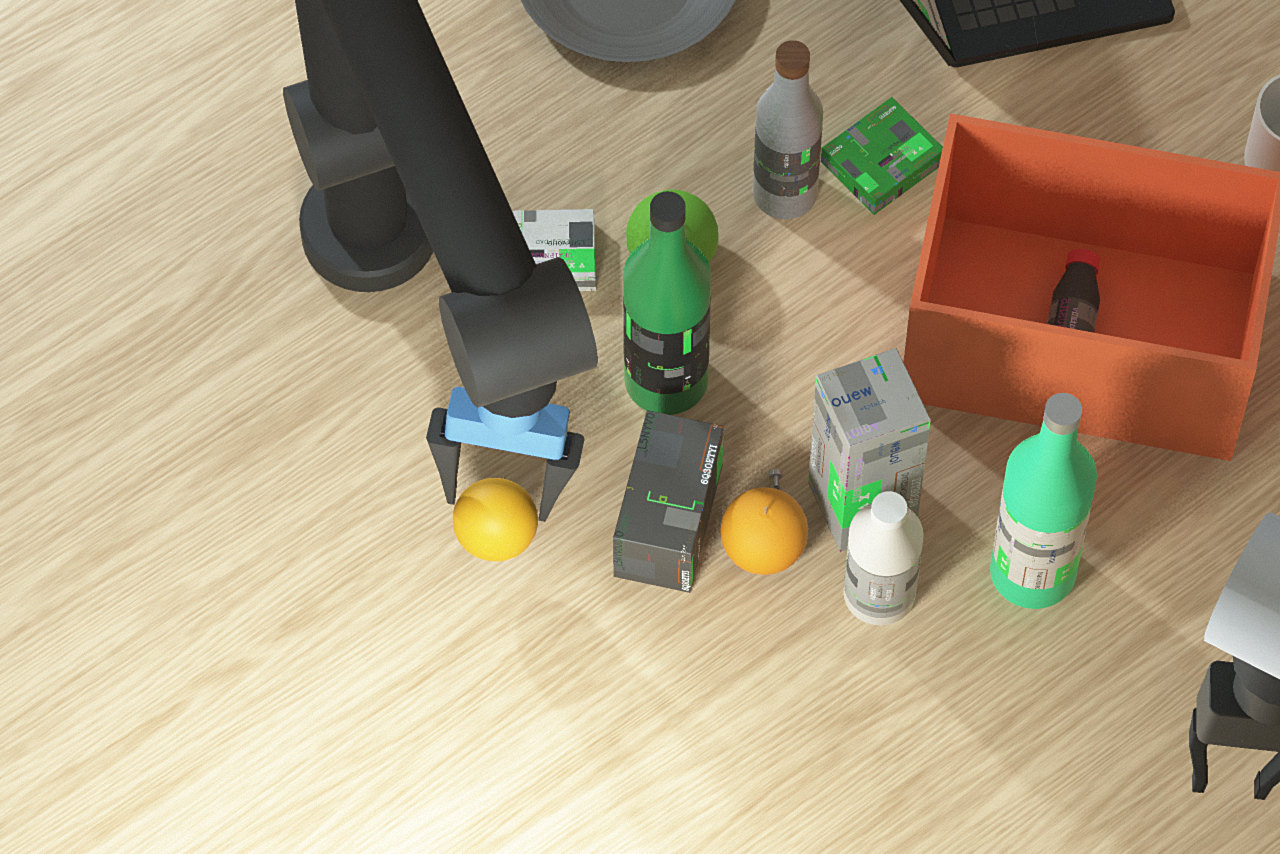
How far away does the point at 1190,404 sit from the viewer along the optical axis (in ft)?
11.883

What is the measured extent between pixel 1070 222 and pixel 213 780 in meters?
0.924

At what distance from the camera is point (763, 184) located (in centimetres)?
377.6

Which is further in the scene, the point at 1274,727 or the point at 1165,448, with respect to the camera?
the point at 1165,448

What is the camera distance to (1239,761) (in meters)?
3.562

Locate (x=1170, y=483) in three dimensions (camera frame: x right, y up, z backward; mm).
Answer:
(470, -50, -3686)

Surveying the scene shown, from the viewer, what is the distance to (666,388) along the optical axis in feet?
12.054

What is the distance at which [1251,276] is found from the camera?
3781 millimetres

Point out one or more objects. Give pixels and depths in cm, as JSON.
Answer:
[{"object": "bottle", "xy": [666, 314], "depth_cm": 355.6}]

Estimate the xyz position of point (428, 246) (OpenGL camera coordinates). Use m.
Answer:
(-0.192, 0.164, -3.769)

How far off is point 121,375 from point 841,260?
26.01 inches

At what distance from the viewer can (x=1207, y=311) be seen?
3.764m

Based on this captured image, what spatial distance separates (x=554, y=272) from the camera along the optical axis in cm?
334.2

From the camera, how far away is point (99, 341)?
3755 mm

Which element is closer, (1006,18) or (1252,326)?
(1252,326)

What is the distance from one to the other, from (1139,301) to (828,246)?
11.29 inches

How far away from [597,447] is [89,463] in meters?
0.452

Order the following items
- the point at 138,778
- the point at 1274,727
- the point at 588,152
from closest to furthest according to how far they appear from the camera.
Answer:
the point at 1274,727 < the point at 138,778 < the point at 588,152
